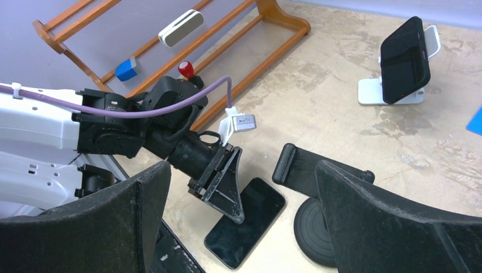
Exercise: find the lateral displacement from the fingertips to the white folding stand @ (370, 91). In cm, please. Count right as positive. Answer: 25.2
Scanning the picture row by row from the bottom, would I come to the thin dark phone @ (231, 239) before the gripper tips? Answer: yes
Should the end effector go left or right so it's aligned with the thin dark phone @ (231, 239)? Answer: left
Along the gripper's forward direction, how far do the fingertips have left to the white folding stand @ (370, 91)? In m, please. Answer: 0.302
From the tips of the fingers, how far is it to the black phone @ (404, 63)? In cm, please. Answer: 38.1
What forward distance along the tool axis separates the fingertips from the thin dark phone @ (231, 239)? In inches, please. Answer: 2.0
